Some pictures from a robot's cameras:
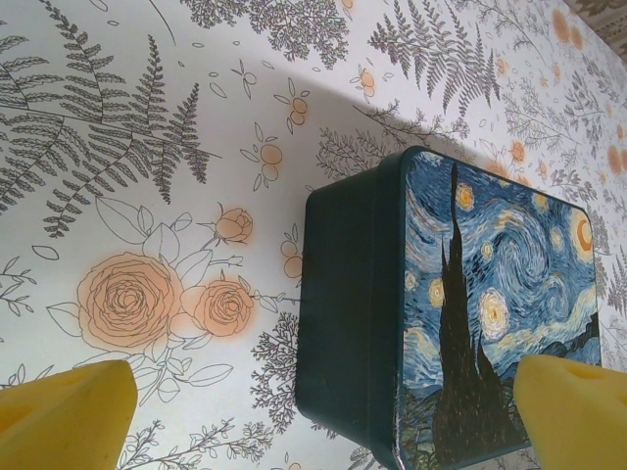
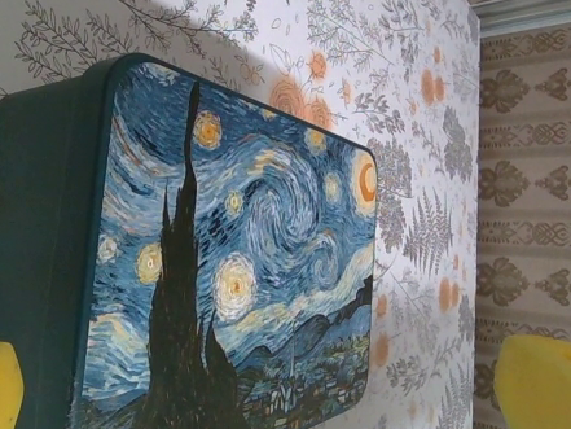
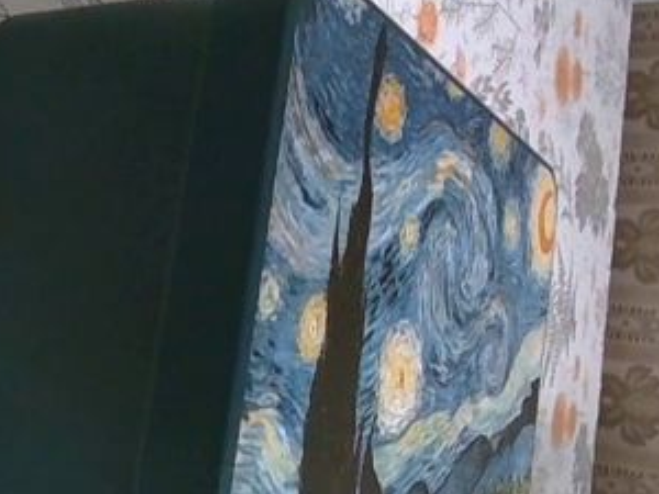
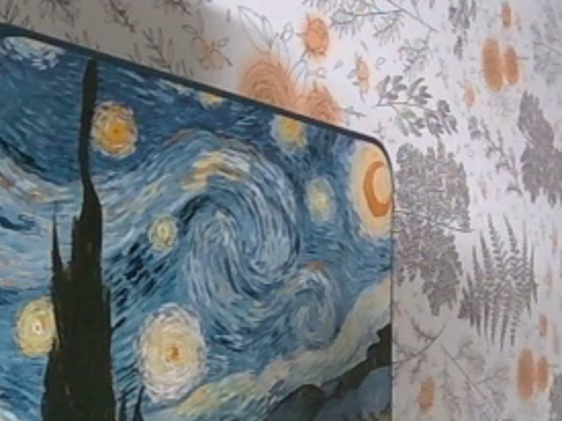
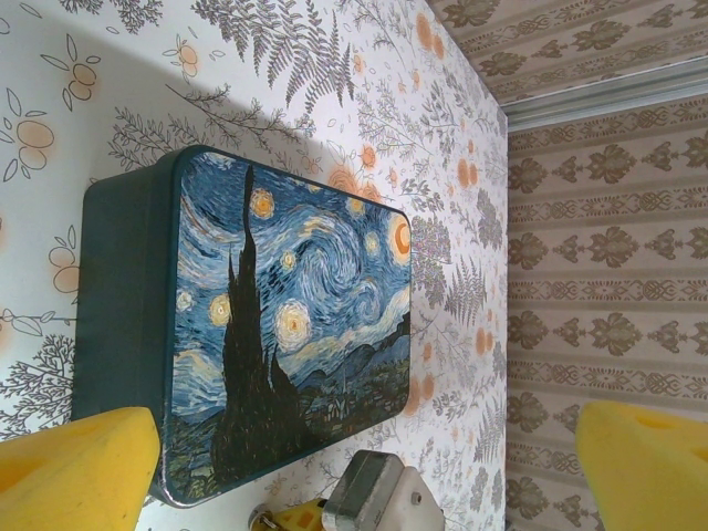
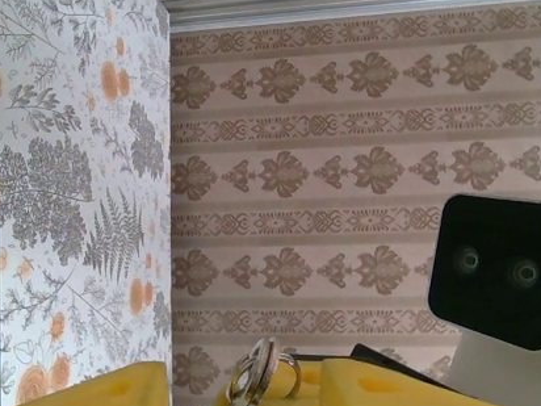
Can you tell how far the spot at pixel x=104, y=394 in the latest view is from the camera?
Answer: 7.6 cm
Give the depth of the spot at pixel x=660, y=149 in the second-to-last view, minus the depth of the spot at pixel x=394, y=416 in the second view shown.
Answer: 19.4 cm
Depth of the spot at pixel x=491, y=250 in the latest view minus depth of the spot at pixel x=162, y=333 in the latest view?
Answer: -50.2 cm
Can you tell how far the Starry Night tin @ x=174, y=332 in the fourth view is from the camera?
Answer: 19.4 cm
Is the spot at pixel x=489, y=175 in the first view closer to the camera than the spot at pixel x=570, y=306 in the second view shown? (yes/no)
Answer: yes
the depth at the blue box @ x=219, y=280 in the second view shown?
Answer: 17.0 cm
